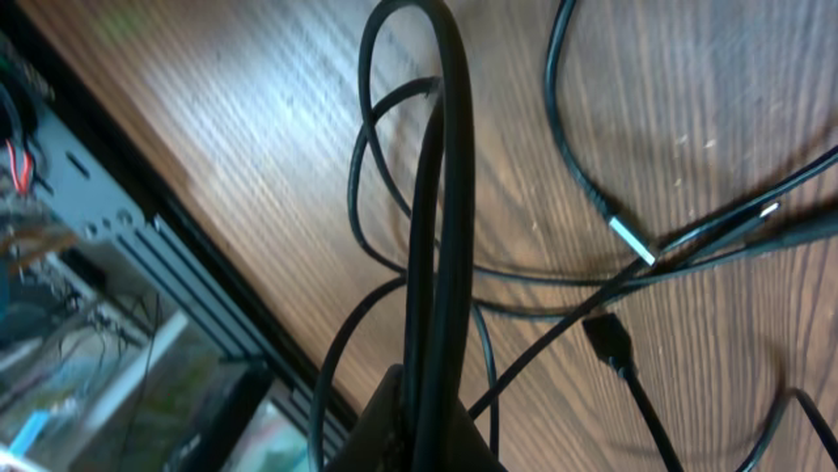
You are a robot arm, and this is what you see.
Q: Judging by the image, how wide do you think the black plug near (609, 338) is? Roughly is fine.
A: 20 millimeters
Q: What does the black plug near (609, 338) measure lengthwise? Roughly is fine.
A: 35 millimeters
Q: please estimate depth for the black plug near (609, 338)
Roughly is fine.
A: 235 millimeters
